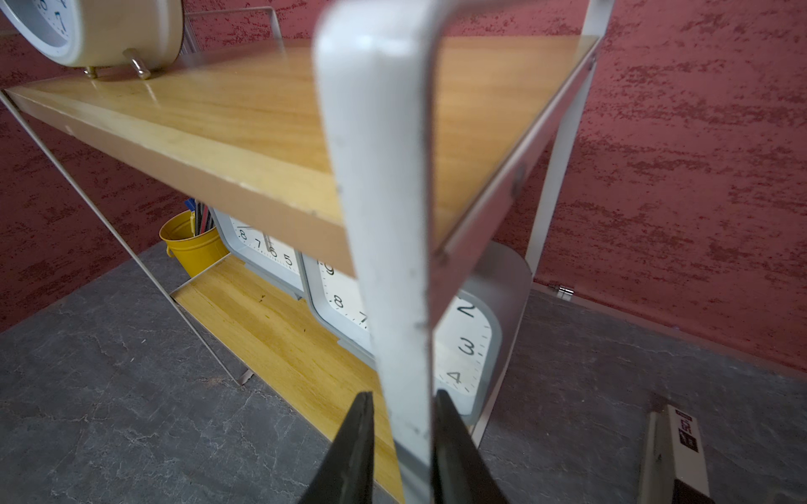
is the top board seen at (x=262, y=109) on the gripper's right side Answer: No
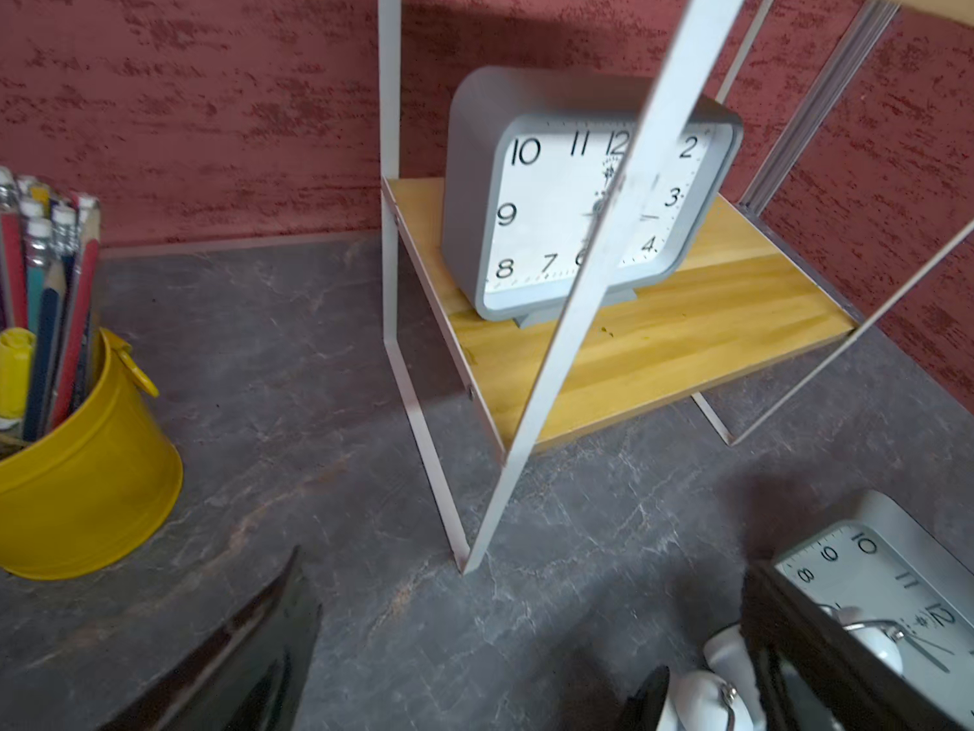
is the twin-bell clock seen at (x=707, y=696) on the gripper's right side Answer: Yes
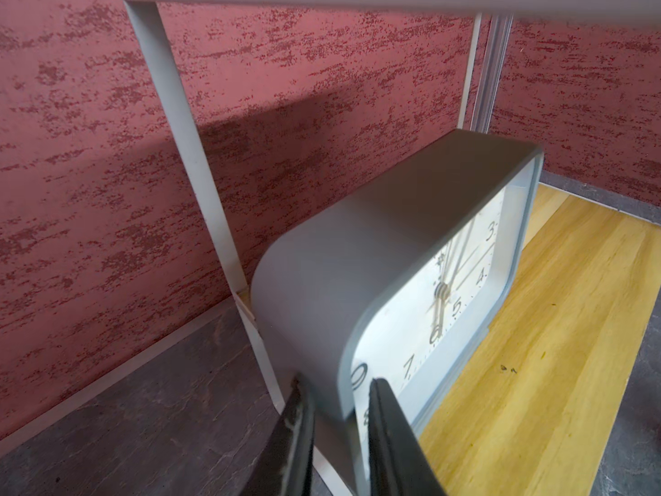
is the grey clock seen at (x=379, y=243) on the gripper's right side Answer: Yes
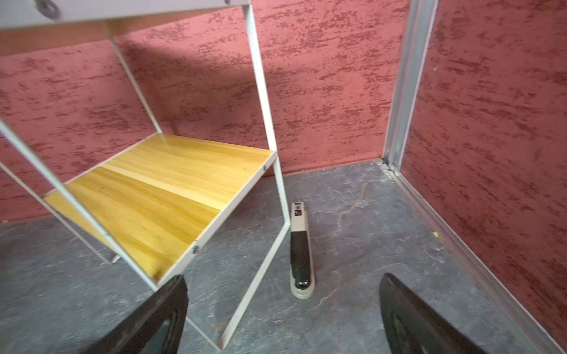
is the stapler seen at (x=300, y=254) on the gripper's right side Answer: Yes
